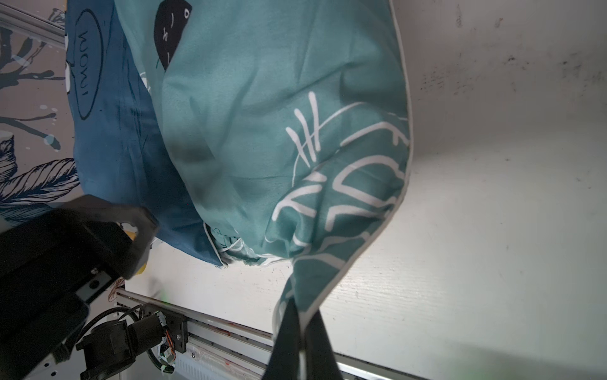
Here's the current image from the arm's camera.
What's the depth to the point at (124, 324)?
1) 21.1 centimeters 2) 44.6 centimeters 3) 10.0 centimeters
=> 2
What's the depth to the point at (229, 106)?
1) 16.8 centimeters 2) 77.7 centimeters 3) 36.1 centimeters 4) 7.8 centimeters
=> 1
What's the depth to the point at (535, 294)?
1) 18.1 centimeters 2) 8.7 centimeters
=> 1
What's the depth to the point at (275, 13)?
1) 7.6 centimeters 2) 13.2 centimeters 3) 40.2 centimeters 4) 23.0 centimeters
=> 2
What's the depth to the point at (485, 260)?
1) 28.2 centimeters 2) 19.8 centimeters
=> 2
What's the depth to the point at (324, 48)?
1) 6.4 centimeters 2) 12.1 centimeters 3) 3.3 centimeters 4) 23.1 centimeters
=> 2
